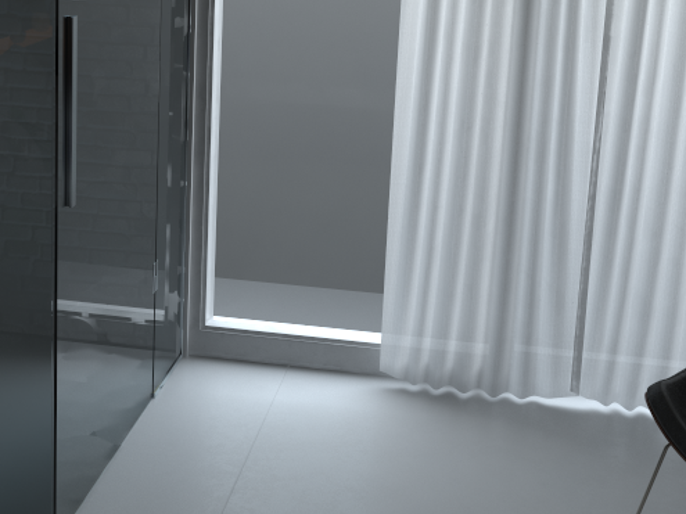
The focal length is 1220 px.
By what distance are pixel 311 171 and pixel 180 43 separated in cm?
60

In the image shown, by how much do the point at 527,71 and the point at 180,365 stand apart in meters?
1.48

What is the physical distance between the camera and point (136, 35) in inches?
127

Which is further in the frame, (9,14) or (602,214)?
(602,214)

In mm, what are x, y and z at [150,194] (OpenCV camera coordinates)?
(-561, -181, 3547)

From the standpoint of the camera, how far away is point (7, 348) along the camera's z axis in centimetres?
289

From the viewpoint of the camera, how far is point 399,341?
3948 millimetres

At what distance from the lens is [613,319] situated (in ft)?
12.6

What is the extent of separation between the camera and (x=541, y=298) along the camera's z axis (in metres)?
3.89

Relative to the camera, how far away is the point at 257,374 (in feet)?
13.2

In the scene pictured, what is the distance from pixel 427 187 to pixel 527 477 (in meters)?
0.92

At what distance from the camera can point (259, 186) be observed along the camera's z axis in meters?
4.00

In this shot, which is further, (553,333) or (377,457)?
(553,333)

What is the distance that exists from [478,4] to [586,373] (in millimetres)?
1205

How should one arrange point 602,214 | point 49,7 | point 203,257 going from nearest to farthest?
point 49,7 → point 602,214 → point 203,257

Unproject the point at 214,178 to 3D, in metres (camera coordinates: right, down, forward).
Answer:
(-0.42, -0.26, 4.02)

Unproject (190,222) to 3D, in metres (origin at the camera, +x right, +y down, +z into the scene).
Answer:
(-0.50, -0.11, 3.99)

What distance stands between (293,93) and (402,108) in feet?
1.26

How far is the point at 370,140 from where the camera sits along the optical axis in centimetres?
391

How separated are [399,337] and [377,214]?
15.7 inches

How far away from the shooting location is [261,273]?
13.4 ft

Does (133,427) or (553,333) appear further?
(553,333)

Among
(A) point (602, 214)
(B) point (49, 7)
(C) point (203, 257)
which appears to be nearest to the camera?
(B) point (49, 7)
